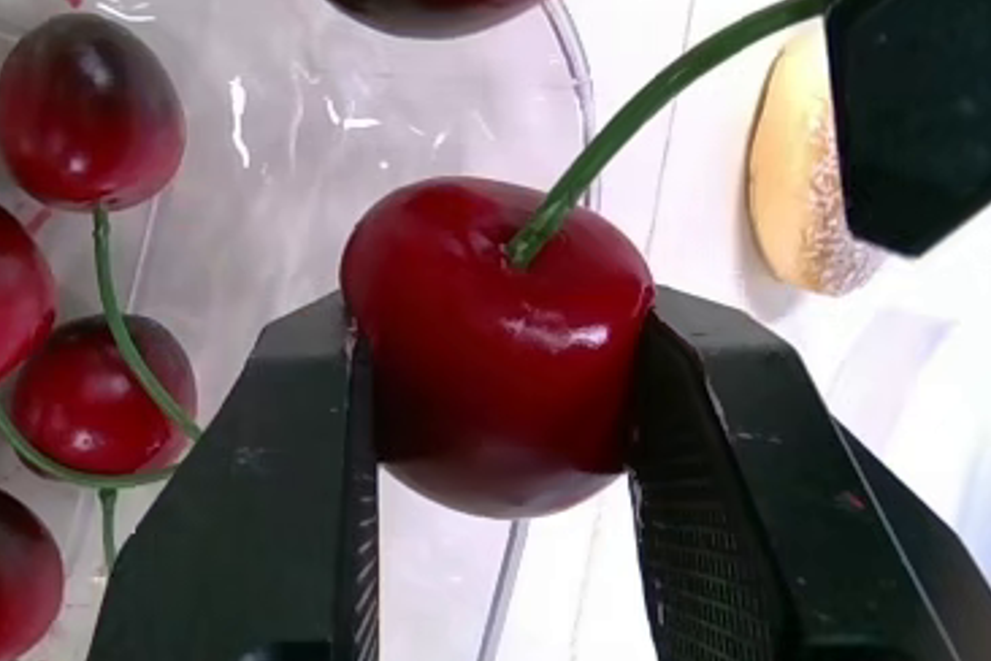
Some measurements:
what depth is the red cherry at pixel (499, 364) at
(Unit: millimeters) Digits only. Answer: 85
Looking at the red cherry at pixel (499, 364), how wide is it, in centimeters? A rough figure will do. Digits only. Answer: 2
